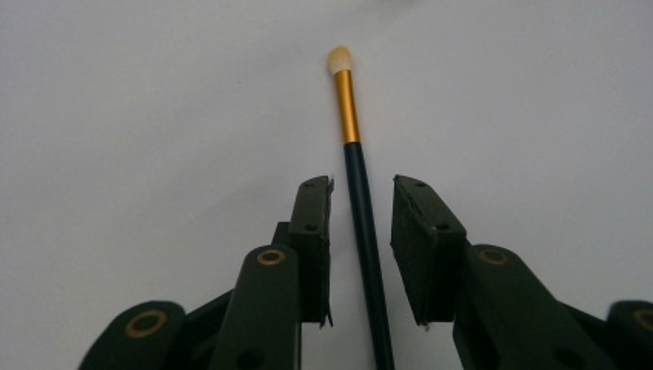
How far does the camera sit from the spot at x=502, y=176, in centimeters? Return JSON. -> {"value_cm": 13.7}
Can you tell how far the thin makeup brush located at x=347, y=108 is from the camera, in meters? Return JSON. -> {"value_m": 0.146}
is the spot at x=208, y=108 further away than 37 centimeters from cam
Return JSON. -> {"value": false}
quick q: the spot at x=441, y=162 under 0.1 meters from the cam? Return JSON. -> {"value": false}
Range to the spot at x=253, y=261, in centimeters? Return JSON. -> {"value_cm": 7.1}
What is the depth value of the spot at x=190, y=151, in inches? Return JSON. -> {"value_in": 5.8}
